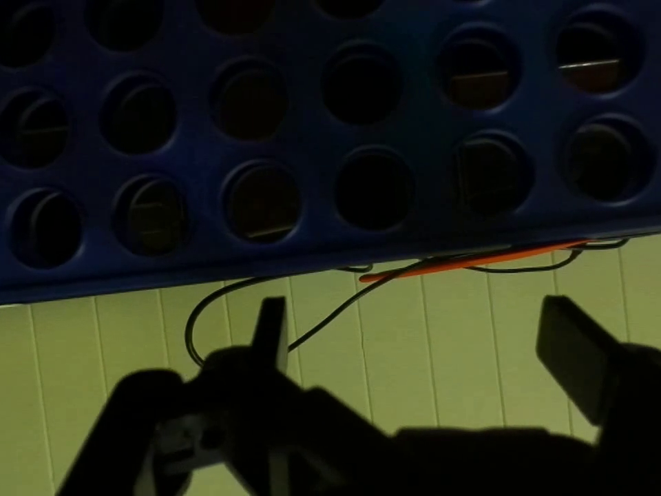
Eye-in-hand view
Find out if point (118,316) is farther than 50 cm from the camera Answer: yes
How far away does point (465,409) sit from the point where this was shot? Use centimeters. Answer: Close to 62.6 cm.
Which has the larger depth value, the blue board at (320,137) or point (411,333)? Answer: That's point (411,333).
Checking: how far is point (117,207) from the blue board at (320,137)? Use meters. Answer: I'd say 0.067 m.
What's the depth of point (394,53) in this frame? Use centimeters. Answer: Estimated at 15.0 cm.
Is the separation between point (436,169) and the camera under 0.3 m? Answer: yes
